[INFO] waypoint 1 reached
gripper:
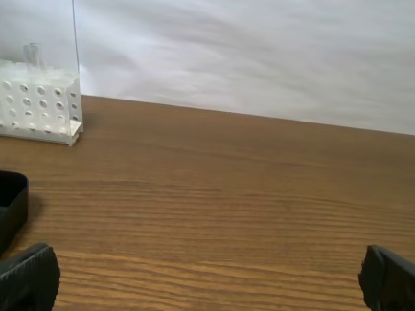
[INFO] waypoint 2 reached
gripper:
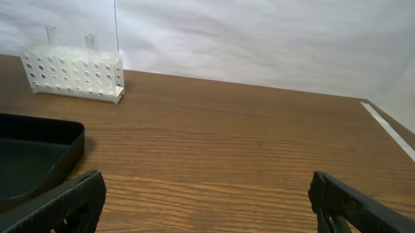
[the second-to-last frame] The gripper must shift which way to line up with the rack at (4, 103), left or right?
Left.
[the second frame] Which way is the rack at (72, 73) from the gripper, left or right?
Left.
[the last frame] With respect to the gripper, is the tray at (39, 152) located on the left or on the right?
Left.
